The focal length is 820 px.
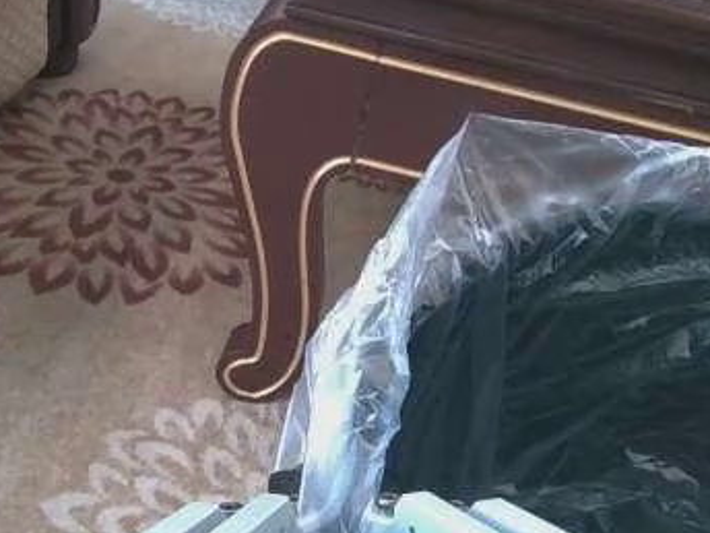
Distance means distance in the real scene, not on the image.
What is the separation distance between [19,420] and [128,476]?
12.9 cm

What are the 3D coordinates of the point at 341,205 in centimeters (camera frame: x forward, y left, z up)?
(124.2, 2.2, 9.1)

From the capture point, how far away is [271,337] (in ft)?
2.718

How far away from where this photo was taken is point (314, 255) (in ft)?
2.544

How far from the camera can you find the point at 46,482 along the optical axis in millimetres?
733

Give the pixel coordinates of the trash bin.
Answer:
(659,476)

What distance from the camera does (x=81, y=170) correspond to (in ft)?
3.837

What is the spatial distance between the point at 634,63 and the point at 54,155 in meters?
0.861

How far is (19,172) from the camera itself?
113.0 cm

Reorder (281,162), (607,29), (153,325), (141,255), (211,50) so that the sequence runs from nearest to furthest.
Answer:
1. (607,29)
2. (281,162)
3. (153,325)
4. (141,255)
5. (211,50)

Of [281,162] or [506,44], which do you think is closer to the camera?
[506,44]

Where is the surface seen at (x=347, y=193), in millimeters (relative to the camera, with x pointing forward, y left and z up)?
(1274, 13, 113)

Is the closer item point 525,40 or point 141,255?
point 525,40

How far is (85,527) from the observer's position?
70.4 centimetres

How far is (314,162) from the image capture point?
707mm

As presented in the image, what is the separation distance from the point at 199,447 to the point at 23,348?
0.758ft

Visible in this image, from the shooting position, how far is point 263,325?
2.692 feet

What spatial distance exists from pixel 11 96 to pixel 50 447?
0.656 meters
